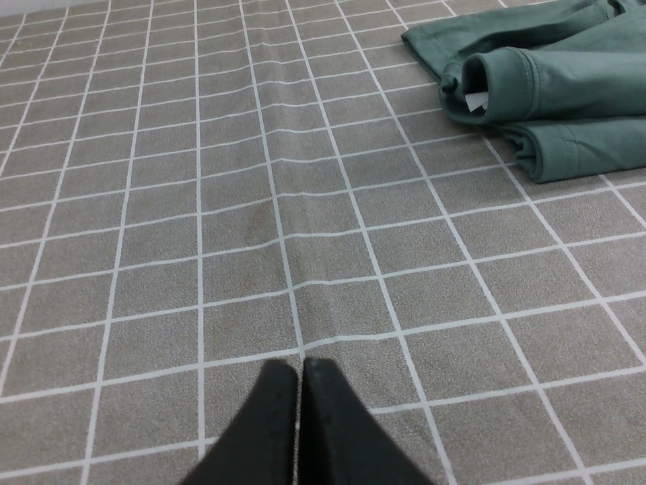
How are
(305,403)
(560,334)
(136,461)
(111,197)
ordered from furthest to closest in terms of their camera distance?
(111,197) > (560,334) > (136,461) > (305,403)

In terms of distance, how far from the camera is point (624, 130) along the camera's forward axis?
357 mm

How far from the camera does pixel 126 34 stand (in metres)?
0.61

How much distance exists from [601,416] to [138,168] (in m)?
0.32

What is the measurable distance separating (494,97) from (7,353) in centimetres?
29.6

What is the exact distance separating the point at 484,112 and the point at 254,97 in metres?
0.18

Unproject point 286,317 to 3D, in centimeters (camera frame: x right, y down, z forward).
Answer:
(-1.8, 3.7, 29.9)

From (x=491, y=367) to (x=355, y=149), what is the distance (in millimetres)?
192

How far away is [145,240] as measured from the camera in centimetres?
35.4

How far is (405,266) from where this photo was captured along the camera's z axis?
32.1 cm

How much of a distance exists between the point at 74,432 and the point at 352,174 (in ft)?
0.73

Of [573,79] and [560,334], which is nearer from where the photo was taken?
[560,334]

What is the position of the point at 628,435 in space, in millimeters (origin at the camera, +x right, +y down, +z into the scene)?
(117, 74, 240)

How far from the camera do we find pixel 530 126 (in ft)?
1.19

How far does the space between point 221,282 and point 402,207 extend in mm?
115

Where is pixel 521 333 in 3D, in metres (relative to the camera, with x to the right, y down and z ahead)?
(0.090, 0.041, 0.282)

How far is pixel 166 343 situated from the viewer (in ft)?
0.95

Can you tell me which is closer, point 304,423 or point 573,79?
point 304,423

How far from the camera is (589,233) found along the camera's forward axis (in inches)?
12.99

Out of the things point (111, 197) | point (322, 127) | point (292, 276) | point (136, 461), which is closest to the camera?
point (136, 461)

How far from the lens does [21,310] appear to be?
1.040 feet

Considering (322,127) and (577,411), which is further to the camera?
(322,127)

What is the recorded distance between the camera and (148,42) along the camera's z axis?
0.59 m
